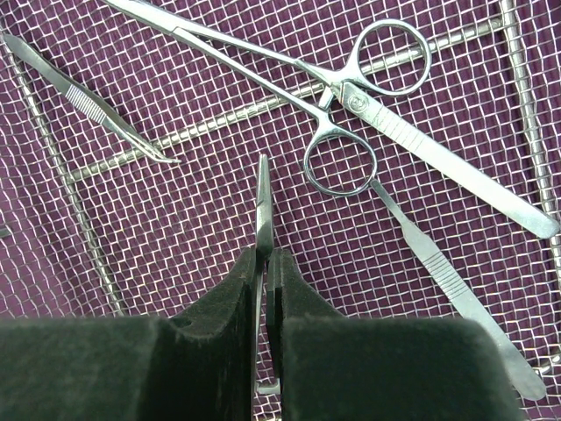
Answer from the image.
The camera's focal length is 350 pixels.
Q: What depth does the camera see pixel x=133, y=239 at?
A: 17.5 cm
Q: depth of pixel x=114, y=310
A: 18.6 cm
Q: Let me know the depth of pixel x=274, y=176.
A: 15.6 cm
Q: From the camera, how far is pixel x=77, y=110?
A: 16.4 cm
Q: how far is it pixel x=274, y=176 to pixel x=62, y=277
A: 13.1 cm
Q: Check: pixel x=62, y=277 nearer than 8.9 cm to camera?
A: no
